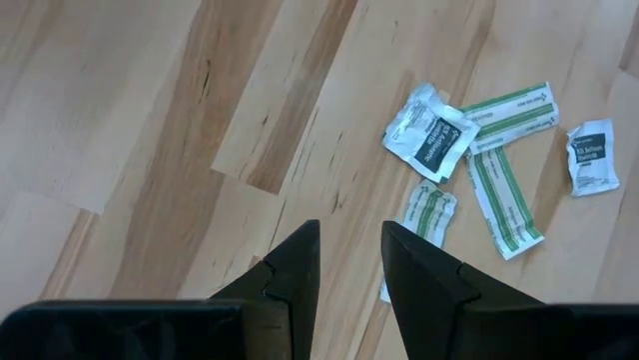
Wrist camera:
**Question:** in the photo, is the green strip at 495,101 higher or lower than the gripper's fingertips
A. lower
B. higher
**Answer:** B.

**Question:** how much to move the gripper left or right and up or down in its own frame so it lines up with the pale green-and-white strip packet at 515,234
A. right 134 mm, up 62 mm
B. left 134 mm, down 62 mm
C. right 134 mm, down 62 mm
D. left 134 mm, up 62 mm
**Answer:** C.

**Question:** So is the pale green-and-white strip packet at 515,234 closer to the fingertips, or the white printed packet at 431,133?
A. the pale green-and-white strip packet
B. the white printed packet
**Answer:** B.

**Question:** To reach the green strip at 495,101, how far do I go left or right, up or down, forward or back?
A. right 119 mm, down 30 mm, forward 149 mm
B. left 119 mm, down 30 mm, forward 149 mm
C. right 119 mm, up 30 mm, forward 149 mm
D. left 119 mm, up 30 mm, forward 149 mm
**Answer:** C.

